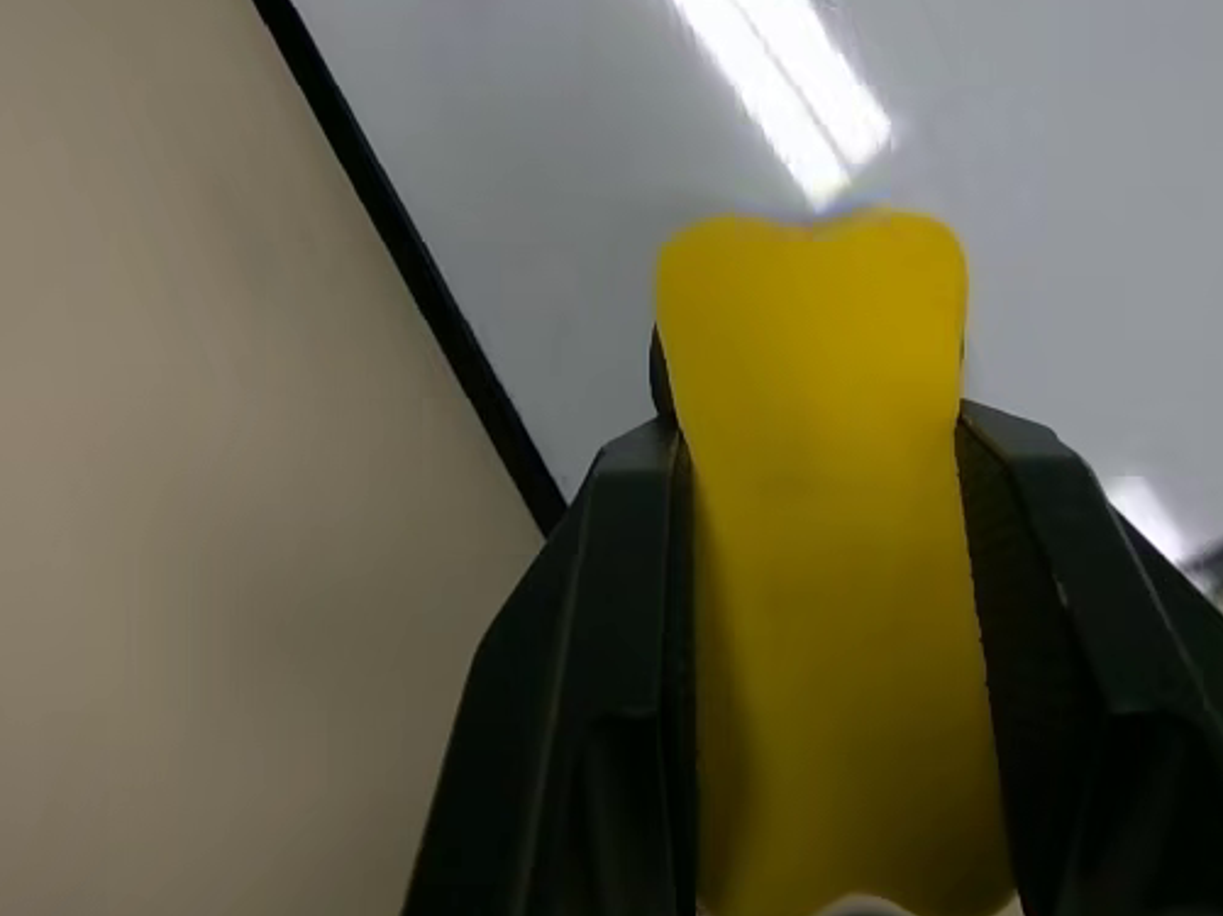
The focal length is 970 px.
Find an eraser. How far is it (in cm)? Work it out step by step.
Pixel: (821, 504)
Edges: (807, 228), (857, 893)
Span in the image = sqrt((857 - 807)**2 + (893 - 228)**2) = 667 px
Real span ~ 6.0 cm
Distance from the camera = focal length * real span / span in the image = 970 * 6.0 / 667 = 8.7 cm
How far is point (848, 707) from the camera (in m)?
0.083
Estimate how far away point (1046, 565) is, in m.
0.070
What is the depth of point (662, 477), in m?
0.080
